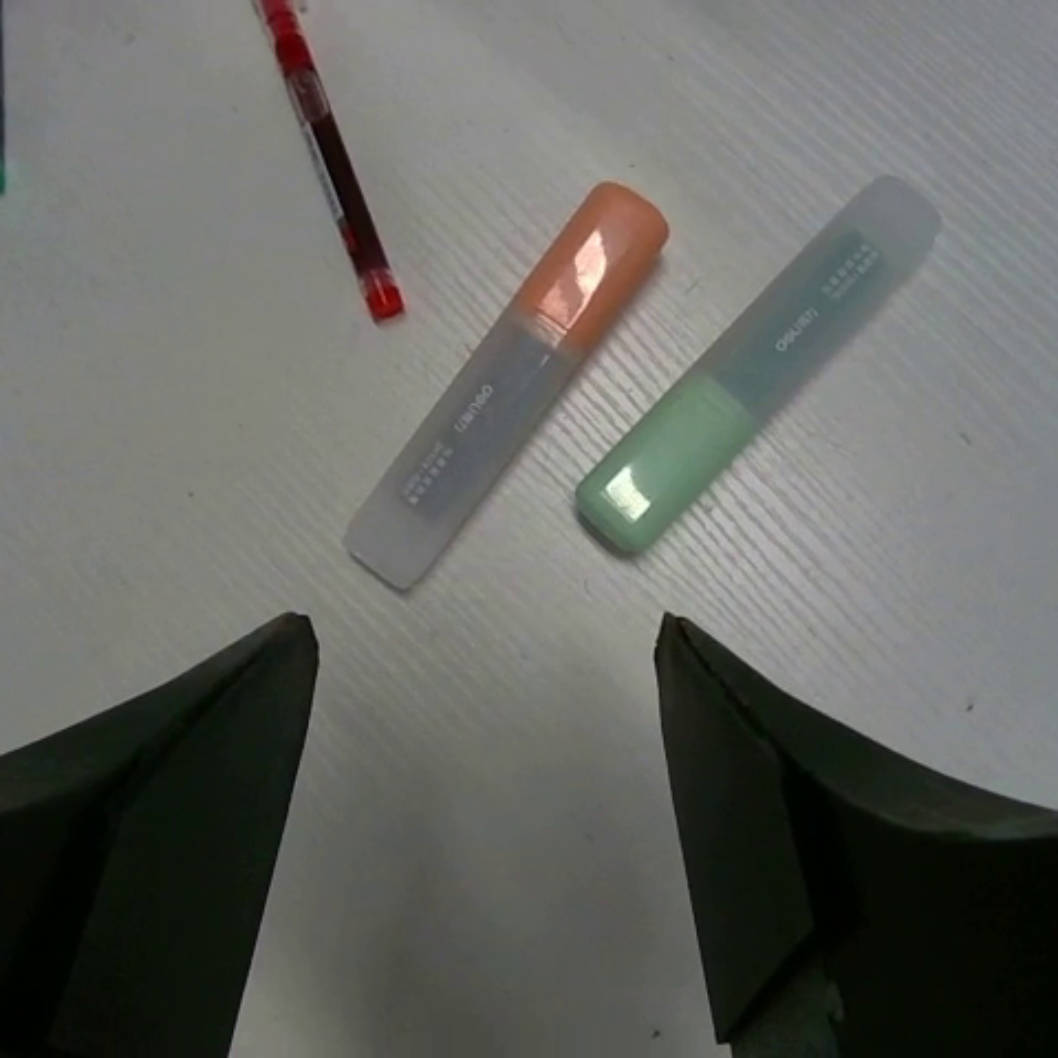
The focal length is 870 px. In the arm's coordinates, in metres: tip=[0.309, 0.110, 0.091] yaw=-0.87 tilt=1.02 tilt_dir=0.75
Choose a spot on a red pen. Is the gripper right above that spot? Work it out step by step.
Red pen: at (327, 155)
Where the gripper would land: (519, 643)
Offset right in the image ≈ -0.053 m
Offset up in the image ≈ 0.134 m
Image right, in the arm's axes = (cos(yaw), sin(yaw)) = (cos(-0.87), sin(-0.87)) = (0.645, -0.764)
Image up, in the arm's axes = (-sin(yaw), cos(yaw)) = (0.764, 0.645)
Move = offset right · image right + offset up · image up = -0.053 · (0.645, -0.764) + 0.134 · (0.764, 0.645) = (0.068, 0.127) m
Goal = tip + move = (0.309, 0.110) + (0.068, 0.127) = (0.377, 0.237) m
Length of the move = √(0.068² + 0.127²) = 0.144 m
Lined up (within 0.02 m)? 0.144 ≥ 0.02, so no
